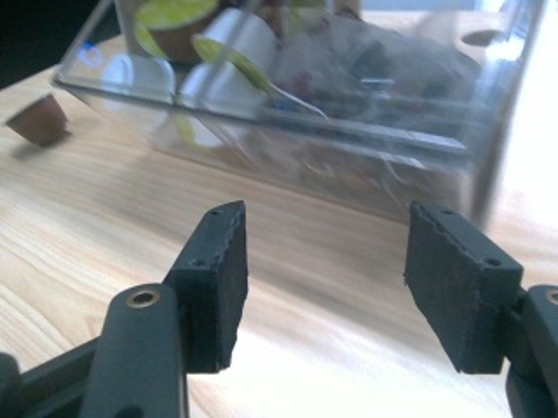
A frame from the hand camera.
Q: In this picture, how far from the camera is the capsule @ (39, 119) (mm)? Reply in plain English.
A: From the lens, the capsule @ (39, 119) is about 348 millimeters away.
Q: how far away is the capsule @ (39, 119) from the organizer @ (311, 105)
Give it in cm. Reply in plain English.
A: As the crow flies, the organizer @ (311, 105) to the capsule @ (39, 119) is 29.3 centimeters.
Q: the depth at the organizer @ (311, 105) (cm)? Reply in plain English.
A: The z-distance from the camera to the organizer @ (311, 105) is 17.0 centimeters.
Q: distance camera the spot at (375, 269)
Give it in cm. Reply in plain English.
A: In this image, the depth of the spot at (375, 269) is roughly 18.8 centimeters.
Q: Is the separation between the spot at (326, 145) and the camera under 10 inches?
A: Yes
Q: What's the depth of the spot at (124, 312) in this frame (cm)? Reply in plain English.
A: The spot at (124, 312) appears at a camera distance of 6.7 centimeters.
